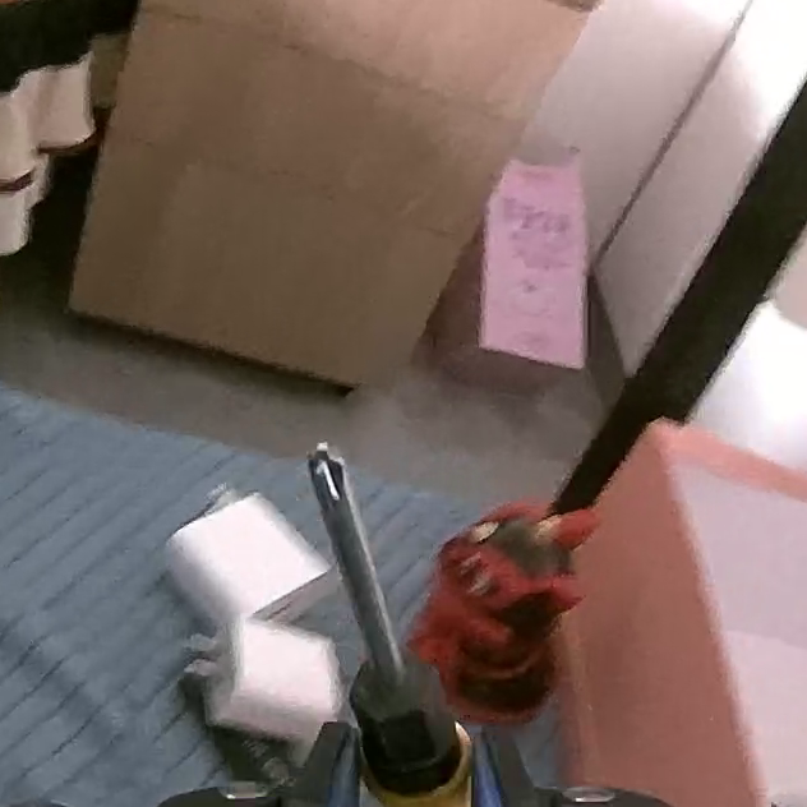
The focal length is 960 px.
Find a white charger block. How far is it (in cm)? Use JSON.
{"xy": [248, 556], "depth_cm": 40.3}
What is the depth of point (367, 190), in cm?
95.3
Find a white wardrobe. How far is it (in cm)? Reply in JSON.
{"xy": [728, 119], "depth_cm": 120.2}
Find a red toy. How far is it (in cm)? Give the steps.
Position in the image: (497, 619)
Edges: (429, 587), (563, 623)
Size in the image = √((563 - 429)² + (623 - 587)²) = 139 px
Real size ≈ 5.9 cm
Distance from the camera = focal length · real size / size in the image = 960 · 5.9 / 139 = 40.7 cm
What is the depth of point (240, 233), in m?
0.98
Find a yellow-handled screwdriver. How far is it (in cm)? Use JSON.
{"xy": [407, 747], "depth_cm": 12.9}
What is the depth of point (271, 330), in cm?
108.5
